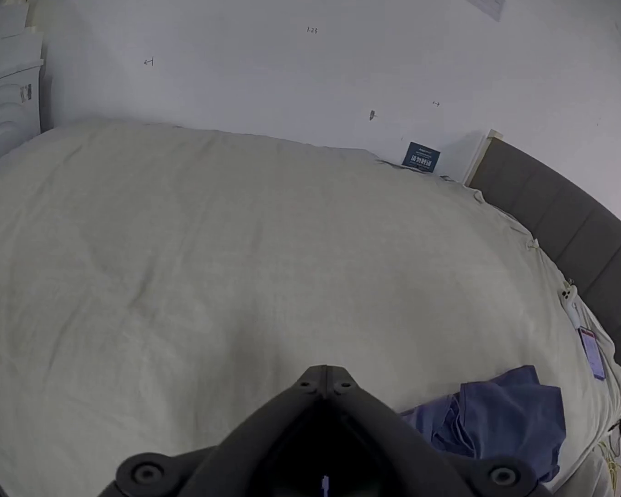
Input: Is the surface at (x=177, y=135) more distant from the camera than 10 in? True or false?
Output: true
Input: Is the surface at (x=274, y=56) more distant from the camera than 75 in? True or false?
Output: false
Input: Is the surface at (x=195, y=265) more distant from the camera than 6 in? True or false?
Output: true
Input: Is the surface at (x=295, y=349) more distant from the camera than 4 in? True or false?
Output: true
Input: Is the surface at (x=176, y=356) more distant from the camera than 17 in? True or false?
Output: false
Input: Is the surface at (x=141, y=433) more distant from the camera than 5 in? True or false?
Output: true
